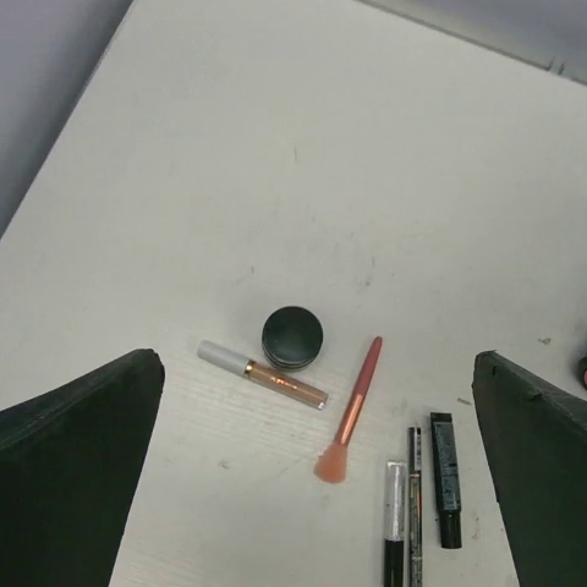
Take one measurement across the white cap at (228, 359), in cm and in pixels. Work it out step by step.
Actual span ≈ 4.0 cm
Edge pixels: (198, 347), (245, 367)
Span in pixels = √((245 − 198)² + (367 − 347)²) = 51 px
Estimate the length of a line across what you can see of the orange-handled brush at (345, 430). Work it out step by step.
Actual span ≈ 11.5 cm
Edge pixels: (326, 480), (382, 342)
Span in pixels = √((382 − 326)² + (480 − 342)²) = 149 px
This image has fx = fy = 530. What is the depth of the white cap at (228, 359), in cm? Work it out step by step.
Depth = focal length × actual span ÷ span in pixels = 530 × 4.0 ÷ 51 = 41.6 cm
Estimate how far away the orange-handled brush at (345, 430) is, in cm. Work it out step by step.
Depth = focal length × actual span ÷ span in pixels = 530 × 11.5 ÷ 149 = 40.9 cm
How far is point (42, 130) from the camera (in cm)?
44.5
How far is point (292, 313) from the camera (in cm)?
39.7
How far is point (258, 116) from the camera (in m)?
0.48
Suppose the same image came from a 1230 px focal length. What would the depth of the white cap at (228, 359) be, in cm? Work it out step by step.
Depth = focal length × actual span ÷ span in pixels = 1230 × 4.0 ÷ 51 = 96.5 cm
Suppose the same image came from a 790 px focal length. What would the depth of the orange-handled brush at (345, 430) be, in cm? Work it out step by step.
Depth = focal length × actual span ÷ span in pixels = 790 × 11.5 ÷ 149 = 61.0 cm
